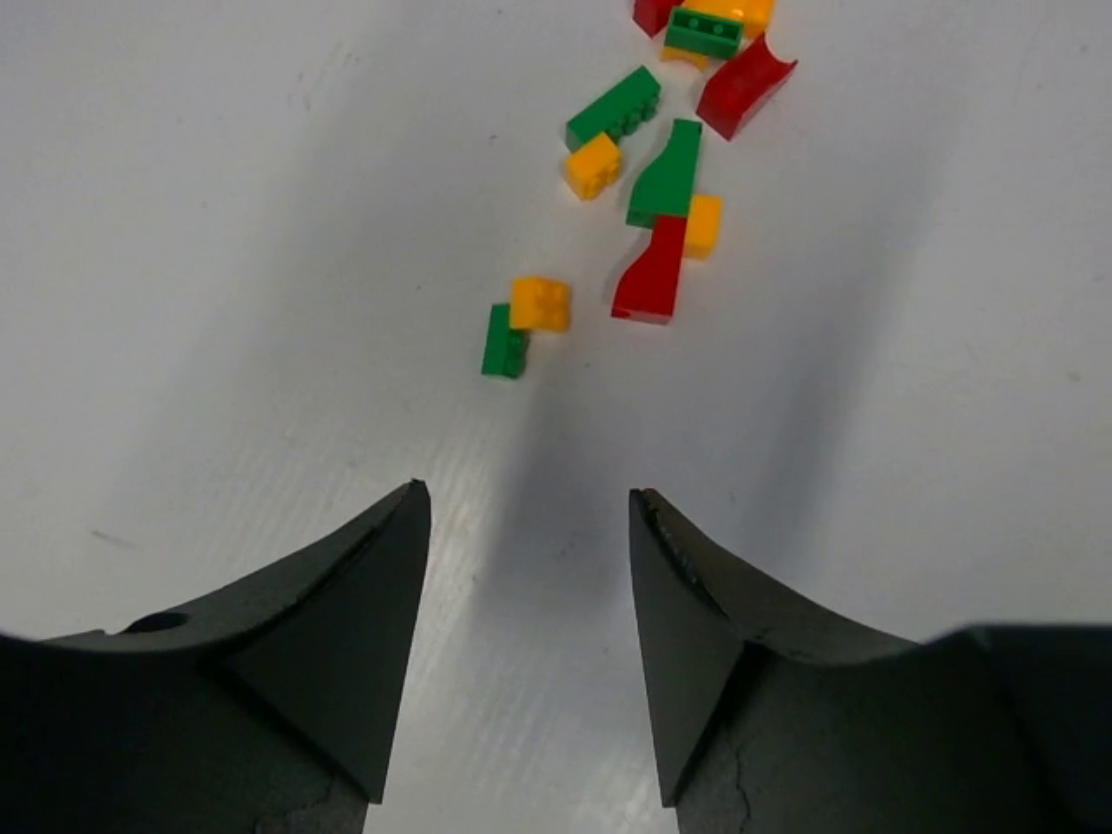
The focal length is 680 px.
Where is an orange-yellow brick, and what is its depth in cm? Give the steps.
Location: (539, 299)
Edge pixels: (512, 302), (569, 305)
Span in the image = √((569 − 512)² + (305 − 302)²) = 57 px
True span ≈ 1.9 cm
Distance from the camera = focal length × true span / span in the image = 680 × 1.9 / 57 = 22.7 cm
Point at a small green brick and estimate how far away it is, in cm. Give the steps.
Location: (666, 183)
Edge pixels: (657, 216), (677, 118)
Span in the image = √((677 − 657)² + (216 − 118)²) = 100 px
True span ≈ 3.2 cm
Distance from the camera = focal length × true span / span in the image = 680 × 3.2 / 100 = 21.8 cm
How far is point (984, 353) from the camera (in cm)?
22.4
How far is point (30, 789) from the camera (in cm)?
4.5
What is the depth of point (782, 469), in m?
0.22
